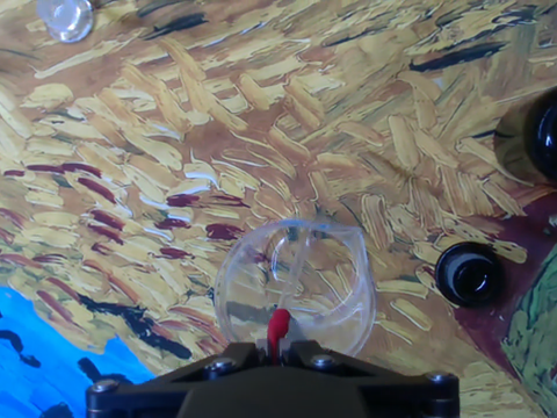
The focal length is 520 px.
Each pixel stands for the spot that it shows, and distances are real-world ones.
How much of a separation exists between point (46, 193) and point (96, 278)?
76 mm

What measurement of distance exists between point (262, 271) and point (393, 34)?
0.631 ft

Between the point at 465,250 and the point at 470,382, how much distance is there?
9.5 centimetres

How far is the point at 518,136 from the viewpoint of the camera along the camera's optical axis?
0.316 meters

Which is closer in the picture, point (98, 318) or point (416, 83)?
point (416, 83)

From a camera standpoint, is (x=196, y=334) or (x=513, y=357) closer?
(x=513, y=357)

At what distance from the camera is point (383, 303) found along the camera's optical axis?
376 mm

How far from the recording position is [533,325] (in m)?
0.362

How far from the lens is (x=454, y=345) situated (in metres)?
0.370

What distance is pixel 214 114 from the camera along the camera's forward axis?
38.5 centimetres

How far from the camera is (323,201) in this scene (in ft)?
1.240

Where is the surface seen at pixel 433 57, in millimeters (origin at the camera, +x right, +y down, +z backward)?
(107, -105, -361)

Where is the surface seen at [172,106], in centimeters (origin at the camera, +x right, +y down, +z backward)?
(-7.9, -7.6, -38.9)

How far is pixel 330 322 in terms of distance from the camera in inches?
15.01

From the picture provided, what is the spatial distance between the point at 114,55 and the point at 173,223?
133mm

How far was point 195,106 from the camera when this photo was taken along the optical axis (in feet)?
1.267

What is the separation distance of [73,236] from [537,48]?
0.360 m

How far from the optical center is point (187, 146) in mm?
389

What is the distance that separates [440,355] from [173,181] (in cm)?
23.1

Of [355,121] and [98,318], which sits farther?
[98,318]

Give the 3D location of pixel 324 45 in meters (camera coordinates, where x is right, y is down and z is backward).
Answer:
(0.033, -0.116, -0.371)
